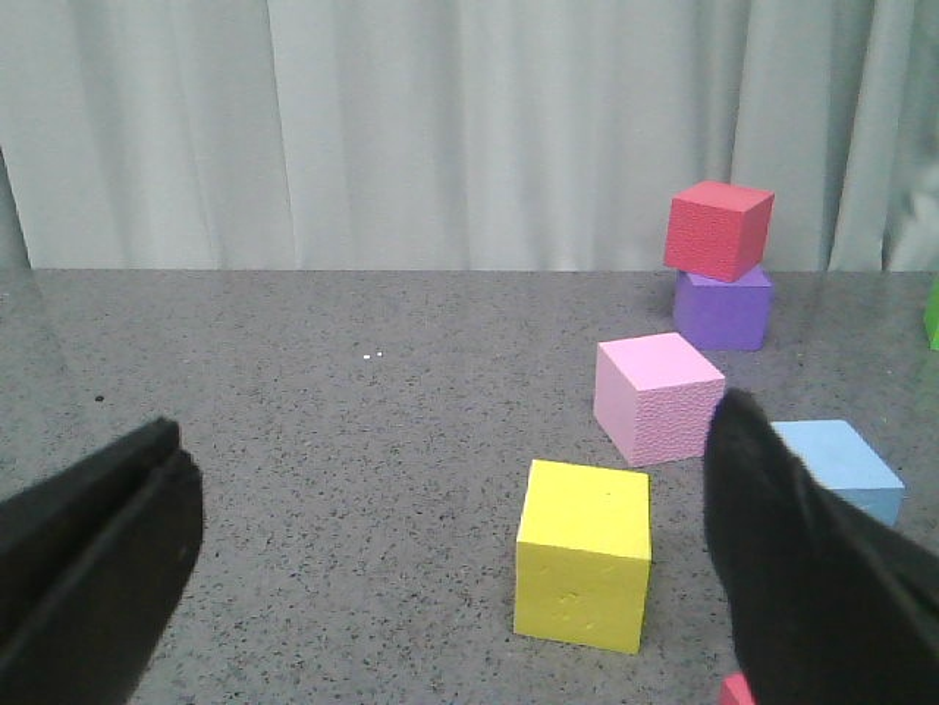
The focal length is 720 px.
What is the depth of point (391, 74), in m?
0.670
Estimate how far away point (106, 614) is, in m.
0.074
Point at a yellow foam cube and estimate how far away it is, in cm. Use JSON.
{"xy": [584, 529], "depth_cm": 33.3}
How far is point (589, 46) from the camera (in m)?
0.651
